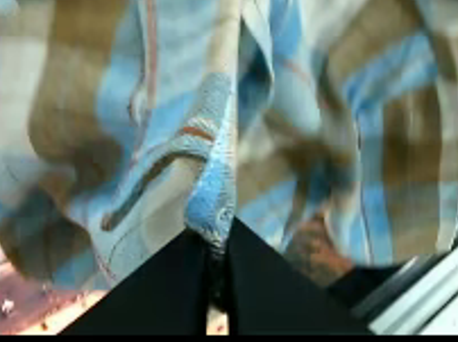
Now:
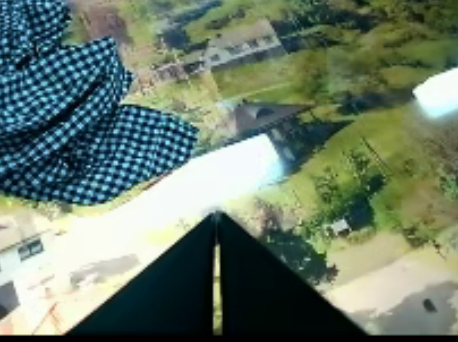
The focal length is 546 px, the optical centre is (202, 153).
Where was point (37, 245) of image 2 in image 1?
moved
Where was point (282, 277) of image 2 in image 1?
on the gripper
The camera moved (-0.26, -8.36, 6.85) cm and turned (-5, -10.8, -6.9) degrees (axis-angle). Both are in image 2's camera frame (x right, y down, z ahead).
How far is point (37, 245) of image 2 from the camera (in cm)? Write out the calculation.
In image 1: it moved, so can't triangulate
Depth ≈ 12.9 cm
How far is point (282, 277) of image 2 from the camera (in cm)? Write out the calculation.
In image 1: it moves with the camera, so can't triangulate
Depth ≈ 12.4 cm
